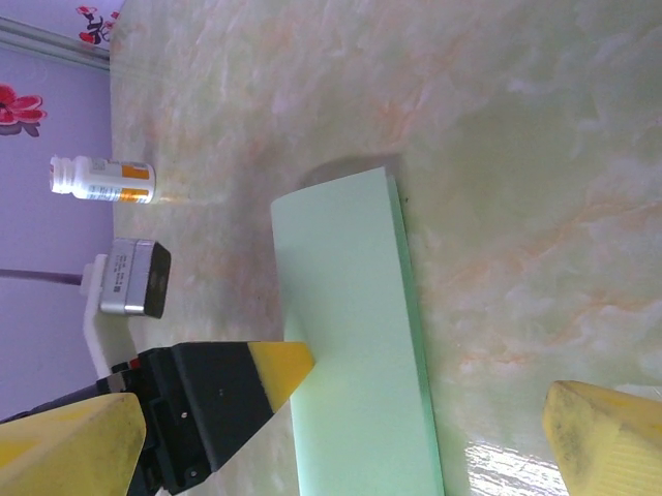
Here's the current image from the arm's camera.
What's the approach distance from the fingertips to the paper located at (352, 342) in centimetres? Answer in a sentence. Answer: I'd say 11.1 centimeters.
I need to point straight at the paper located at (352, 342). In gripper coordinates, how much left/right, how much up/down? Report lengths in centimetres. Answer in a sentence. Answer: The alignment correction needed for the paper located at (352, 342) in gripper coordinates is 0.8 centimeters right and 6.8 centimeters down.
